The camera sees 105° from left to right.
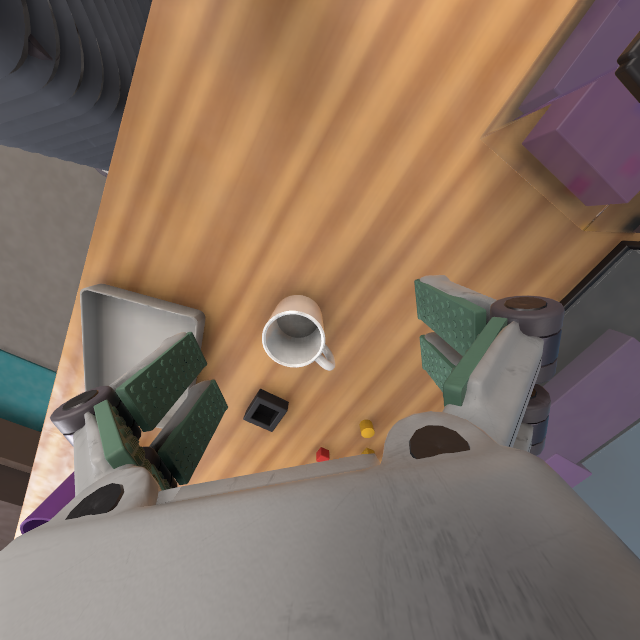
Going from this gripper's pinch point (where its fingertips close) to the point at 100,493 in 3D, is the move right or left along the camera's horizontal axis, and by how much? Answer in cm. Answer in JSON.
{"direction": "left", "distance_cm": 3.3}

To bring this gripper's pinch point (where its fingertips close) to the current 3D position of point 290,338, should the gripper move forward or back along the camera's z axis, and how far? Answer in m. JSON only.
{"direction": "forward", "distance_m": 0.206}

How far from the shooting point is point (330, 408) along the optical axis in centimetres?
39.5

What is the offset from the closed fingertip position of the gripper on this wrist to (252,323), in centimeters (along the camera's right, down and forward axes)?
(-9.0, -1.1, 20.9)

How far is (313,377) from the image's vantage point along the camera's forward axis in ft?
1.221

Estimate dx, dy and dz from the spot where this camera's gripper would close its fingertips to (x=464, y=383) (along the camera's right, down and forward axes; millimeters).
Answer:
(33, -3, -81)

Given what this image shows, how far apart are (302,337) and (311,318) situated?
8.8cm

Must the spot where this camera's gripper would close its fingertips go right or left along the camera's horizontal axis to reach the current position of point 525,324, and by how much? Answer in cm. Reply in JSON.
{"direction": "right", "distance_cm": 5.8}

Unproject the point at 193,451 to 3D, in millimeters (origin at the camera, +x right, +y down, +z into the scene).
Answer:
(-56, 58, 107)

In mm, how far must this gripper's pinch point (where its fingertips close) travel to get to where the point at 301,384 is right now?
264

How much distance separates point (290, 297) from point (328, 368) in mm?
101

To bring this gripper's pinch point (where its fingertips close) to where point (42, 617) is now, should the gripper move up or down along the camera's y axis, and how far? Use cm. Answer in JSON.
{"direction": "down", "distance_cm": 1.7}

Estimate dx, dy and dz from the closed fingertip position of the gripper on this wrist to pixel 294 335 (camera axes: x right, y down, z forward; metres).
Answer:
(-0.031, 0.006, 0.210)

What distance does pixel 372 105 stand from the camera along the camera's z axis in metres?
0.249

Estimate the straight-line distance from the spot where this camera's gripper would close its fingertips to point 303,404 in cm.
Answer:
29.0

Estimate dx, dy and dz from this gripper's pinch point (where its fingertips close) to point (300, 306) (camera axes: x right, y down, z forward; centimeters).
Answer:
(-1.7, -3.1, 14.4)

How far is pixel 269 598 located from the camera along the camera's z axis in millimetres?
24

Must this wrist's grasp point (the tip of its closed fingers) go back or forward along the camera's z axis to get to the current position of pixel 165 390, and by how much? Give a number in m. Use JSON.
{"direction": "back", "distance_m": 0.030}

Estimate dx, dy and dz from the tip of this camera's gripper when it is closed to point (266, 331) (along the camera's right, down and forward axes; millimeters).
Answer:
(-54, -3, 135)

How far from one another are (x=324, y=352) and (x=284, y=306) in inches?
3.59
